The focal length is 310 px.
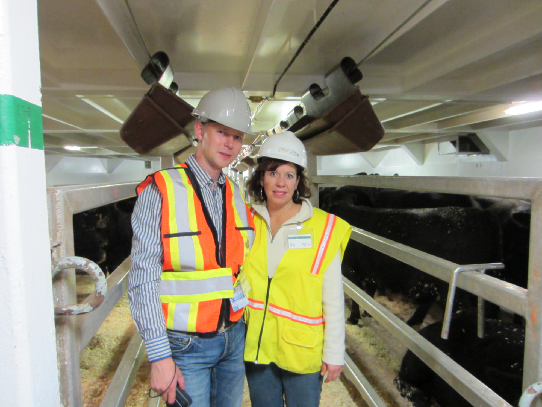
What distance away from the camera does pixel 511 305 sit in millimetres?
911

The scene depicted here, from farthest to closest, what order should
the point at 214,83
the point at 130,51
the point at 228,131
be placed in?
the point at 214,83, the point at 130,51, the point at 228,131

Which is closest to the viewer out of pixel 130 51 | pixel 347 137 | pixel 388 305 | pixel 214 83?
pixel 130 51

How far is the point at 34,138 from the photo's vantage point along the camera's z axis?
0.52m

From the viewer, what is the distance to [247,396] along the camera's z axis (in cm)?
211

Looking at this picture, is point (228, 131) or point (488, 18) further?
point (488, 18)

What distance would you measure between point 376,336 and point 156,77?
277cm

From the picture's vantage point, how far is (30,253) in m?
0.51

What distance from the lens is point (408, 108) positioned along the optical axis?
363cm

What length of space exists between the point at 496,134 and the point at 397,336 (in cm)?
488

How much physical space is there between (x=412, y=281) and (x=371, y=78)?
191cm

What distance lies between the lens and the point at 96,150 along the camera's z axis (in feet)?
22.6

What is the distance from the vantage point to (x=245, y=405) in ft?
6.55

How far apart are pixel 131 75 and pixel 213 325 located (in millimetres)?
2043

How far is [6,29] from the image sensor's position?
45cm

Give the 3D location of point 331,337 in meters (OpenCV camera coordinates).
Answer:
(0.26, 0.58, 1.33)

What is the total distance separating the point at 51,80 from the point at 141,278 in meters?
2.05

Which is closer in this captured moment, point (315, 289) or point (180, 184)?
point (180, 184)

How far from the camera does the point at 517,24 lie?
1.73m

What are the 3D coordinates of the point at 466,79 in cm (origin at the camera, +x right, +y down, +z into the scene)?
(166, -105, 262)

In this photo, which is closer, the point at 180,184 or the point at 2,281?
the point at 2,281

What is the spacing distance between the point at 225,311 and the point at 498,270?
2.79m

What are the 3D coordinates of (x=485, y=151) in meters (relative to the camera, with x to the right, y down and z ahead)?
(3.68, -0.89, 5.30)
